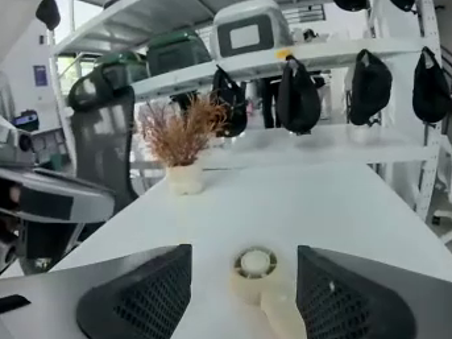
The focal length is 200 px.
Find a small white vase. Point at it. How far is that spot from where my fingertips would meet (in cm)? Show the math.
Where the fingertips would meet: pixel (226, 245), depth ≈ 10.7 cm
Small white vase: pixel (186, 180), depth ≈ 50.2 cm
Forward = object depth - fingertip depth = 50.2 - 10.7 = 39.5 cm
Right of the fingertips ≈ -12.8 cm
Down from the fingertips ≈ 2.0 cm
Straight-line distance = √(forward² + right² + down²) = √(39.5² + (-12.8)² + 2.0²) = 41.6 cm
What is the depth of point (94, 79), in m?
0.73
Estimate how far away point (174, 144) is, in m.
0.47
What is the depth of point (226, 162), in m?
0.73
